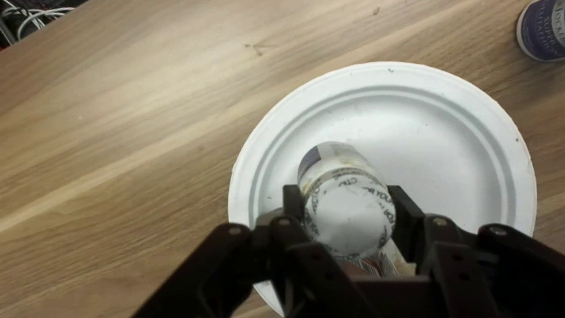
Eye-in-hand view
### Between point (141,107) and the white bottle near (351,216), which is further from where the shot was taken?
Point (141,107)

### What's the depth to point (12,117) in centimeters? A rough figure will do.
About 27 cm

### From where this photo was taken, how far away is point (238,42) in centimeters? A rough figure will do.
About 24 cm

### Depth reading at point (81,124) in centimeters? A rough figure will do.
About 26 cm

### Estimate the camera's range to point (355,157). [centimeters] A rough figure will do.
About 17 cm

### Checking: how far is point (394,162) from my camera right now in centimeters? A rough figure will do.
About 25 cm

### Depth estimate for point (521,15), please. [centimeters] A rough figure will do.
About 22 cm

